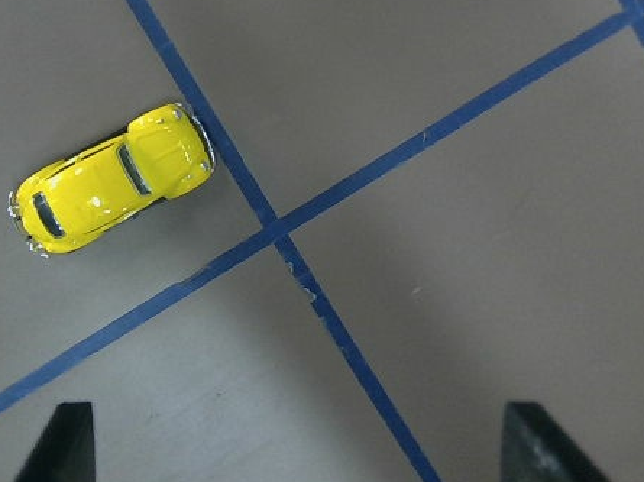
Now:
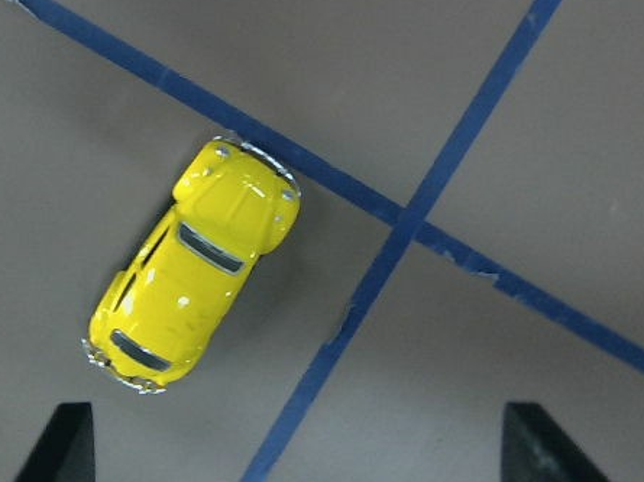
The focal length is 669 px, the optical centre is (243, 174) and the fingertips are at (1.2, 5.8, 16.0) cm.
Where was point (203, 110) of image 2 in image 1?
[178, 81]
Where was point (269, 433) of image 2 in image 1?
[102, 329]
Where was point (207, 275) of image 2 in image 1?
[123, 187]
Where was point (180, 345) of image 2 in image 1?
[79, 224]
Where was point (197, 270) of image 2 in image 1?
[117, 180]
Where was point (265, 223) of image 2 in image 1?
[179, 175]
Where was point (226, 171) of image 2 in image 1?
[172, 127]
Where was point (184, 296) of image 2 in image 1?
[98, 196]
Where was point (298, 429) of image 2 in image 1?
[124, 336]
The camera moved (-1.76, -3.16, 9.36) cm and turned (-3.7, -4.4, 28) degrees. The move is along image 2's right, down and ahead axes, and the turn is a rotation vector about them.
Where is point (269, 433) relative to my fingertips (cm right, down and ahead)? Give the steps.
Match in image 1: (102, 329)
Lens distortion: small
Corrected for the turn = (102, 329) rotated by (3.7, 4.4, -28) degrees = (231, 319)
Shift in y = 319 - 433 = -114 px
Pixels from centre = 319 - 174 = 145 px
Depth = (focal length · move down - pixels from centre · move ahead) / shift = (669 · (-3.16) - 145 · 9.36) / (-114) = (-2114.04 - 1357.2) / (-114) = -3471.24 / (-114) = 30.4 cm
Right of the camera = (x - centre x) · depth / focal length = (269 - 243) · 30.4 / 669 = 1.2 cm
Down from the camera = (y - centre y) · depth / focal length = (433 - 174) · 30.4 / 669 = 11.8 cm
Offset = (right, down, depth) - fingertips = (1.2, 11.8, 30.4) - (1.2, 5.8, 16.0) = (0.0, 6.0, 14.4) cm
Is that point where the fingertips would close? no
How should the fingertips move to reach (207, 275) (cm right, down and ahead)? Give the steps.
Match in image 1: (123, 187)
Lens distortion: small
Corrected for the turn = (123, 187) rotated by (3.7, 4.4, -28) degrees = (183, 188)
Shift in y = 188 - 275 = -87 px
Pixels from centre = 188 - 174 = 14 px
Depth = (focal length · move down - pixels from centre · move ahead) / shift = (669 · (-3.16) - 14 · 9.36) / (-87) = (-2114.04 - 131.04) / (-87) = -2245.08 / (-87) = 25.8 cm
Right of the camera = (x - centre x) · depth / focal length = (207 - 243) · 25.8 / 669 = -1.4 cm
Down from the camera = (y - centre y) · depth / focal length = (275 - 174) · 25.8 / 669 = 3.9 cm
Offset = (right, down, depth) - fingertips = (-1.4, 3.9, 25.8) - (1.2, 5.8, 16.0) = (-2.6, -1.9, 9.8) cm
Is that point where the fingertips would close? no
